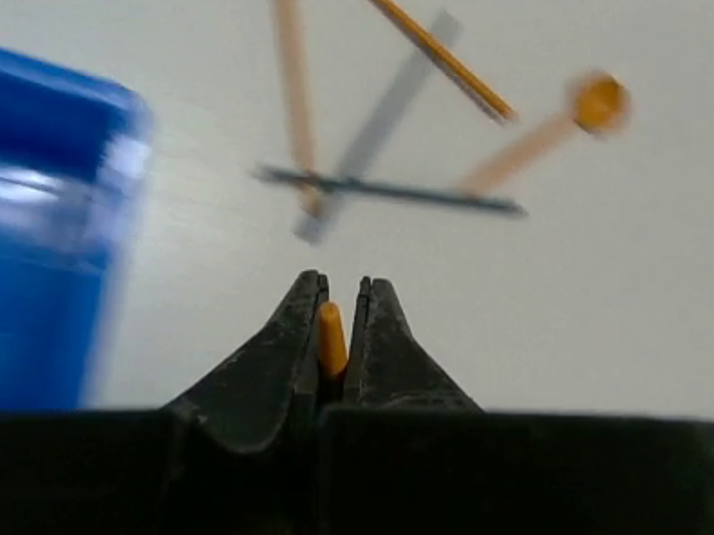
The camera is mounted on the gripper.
What distance is pixel (208,96) from the camera at? Tell me briefly.
=> Its depth is about 37.4 cm.
What distance is pixel (521,114) from the camera at? Tell me briefly.
=> Its depth is about 48.5 cm.
What distance is pixel (508,118) from the camera at? Tell me briefly.
=> Its depth is about 47.7 cm.
What distance is pixel (75,389) from the camera at? Tell me briefly.
=> Its depth is about 25.9 cm.
